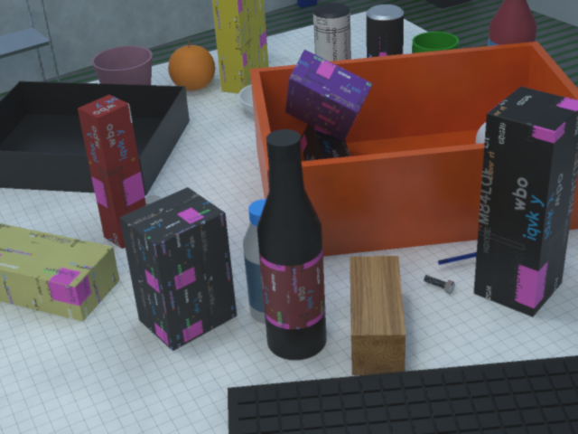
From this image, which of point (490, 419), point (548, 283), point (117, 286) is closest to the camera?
point (490, 419)

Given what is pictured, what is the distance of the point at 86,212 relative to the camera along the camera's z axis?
1135mm

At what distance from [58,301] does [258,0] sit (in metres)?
0.630

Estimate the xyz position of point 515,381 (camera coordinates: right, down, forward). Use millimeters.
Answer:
(205, 149, 826)

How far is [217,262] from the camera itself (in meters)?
0.898

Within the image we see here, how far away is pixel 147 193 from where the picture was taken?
1.163m

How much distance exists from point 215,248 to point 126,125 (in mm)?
203

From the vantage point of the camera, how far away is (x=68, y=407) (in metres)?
0.854

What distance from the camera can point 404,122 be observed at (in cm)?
123.1

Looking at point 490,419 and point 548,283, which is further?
point 548,283

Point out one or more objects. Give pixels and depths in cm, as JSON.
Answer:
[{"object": "bin", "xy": [60, 131], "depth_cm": 131.3}, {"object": "box", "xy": [112, 162], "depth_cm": 100.5}]

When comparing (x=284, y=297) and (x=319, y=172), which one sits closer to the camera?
(x=284, y=297)

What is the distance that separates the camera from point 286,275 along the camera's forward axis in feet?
2.730

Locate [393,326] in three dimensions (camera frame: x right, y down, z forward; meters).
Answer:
(0.097, 0.102, 0.847)

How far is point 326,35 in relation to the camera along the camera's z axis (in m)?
1.296

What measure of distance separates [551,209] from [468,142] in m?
0.371

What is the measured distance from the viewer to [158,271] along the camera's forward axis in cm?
85.6

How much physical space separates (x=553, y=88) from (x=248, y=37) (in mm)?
468
